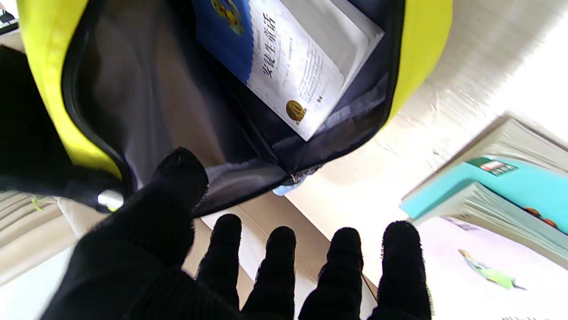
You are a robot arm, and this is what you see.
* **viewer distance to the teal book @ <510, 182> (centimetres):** 17.3
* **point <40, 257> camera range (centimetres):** 45.7
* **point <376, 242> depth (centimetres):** 40.7
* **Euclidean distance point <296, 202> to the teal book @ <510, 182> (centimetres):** 42.8
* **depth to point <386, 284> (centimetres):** 10.6
